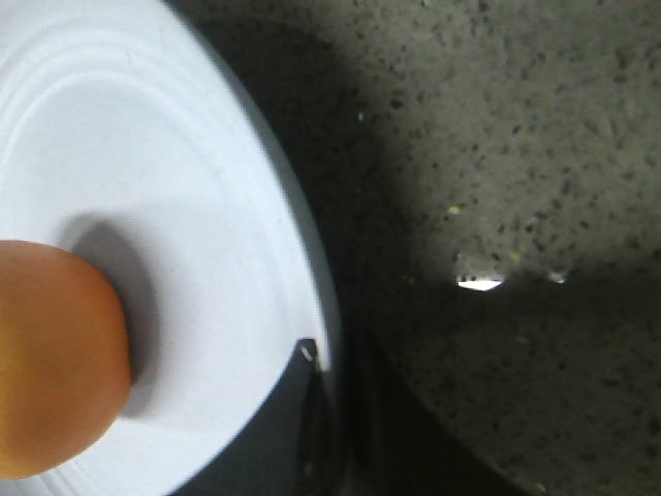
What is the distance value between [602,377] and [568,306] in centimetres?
1.5

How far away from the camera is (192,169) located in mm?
141

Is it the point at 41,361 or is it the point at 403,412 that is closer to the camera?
the point at 403,412

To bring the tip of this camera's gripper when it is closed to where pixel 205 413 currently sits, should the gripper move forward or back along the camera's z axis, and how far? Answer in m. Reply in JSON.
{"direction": "forward", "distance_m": 0.036}

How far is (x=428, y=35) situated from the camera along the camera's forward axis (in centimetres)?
11.6

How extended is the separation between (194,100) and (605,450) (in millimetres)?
122

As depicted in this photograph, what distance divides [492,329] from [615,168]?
0.041 metres

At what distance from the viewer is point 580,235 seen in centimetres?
10.3

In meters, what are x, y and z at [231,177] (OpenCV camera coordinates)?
(-0.025, -0.015, 0.132)

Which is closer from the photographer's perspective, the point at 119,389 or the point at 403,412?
the point at 403,412

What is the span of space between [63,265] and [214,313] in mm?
50

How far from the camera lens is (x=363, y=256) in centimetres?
13.0

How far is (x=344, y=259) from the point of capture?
5.25 inches

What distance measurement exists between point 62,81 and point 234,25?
0.061m

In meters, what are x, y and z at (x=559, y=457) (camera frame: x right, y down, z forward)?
(0.049, 0.047, 0.108)

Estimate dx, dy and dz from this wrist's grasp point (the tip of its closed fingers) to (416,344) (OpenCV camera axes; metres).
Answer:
(0.019, -0.005, 0.008)

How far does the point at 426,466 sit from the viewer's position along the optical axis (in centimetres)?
6.6

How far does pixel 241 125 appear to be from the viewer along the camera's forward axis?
101 millimetres

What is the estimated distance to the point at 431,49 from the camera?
116 mm

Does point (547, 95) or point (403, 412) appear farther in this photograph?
point (547, 95)

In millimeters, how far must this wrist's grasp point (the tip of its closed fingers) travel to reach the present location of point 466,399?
30

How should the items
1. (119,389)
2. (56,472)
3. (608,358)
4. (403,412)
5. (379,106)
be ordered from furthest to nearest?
(56,472)
(119,389)
(379,106)
(608,358)
(403,412)

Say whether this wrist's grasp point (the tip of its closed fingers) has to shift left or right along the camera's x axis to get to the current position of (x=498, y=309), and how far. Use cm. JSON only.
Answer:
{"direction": "right", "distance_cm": 3.5}

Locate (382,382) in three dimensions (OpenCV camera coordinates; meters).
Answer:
(0.010, 0.026, 0.090)

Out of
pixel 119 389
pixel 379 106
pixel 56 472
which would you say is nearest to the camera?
pixel 379 106

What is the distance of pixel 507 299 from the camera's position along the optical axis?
11.1 cm
